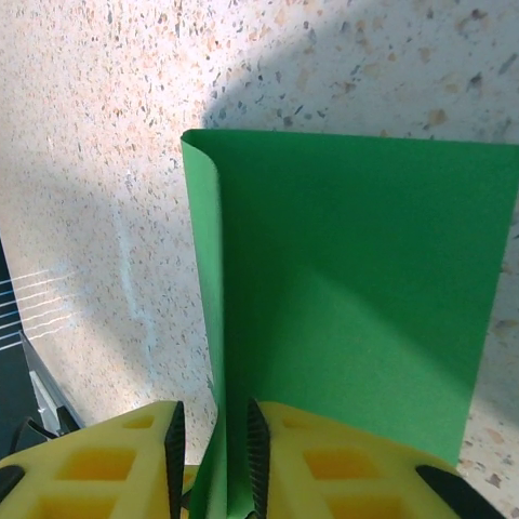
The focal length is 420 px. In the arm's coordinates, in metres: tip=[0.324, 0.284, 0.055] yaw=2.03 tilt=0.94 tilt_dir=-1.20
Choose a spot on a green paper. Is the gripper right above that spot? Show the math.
Green paper: pixel (349, 251)
Spot straight below the gripper: (345, 351)
Error right in the image: about -0.002 m
Error up in the image: about 0.029 m
Image right, in the arm's axes = (cos(yaw), sin(yaw)) = (cos(2.03), sin(2.03)) = (-0.443, 0.896)
Image up, in the arm's axes = (-sin(yaw), cos(yaw)) = (-0.896, -0.443)
Move = error right * image right + error up * image up = -0.002 * (-0.443, 0.896) + 0.029 * (-0.896, -0.443) = (-0.025, -0.015) m
Target = tip + move = (0.324, 0.284) + (-0.025, -0.015) = (0.299, 0.269) m
Length of the move = sqrt((-0.025)^2 + (-0.015)^2) = 0.029 m
Lined up (within 0.02 m)? 0.029 >= 0.02, so no
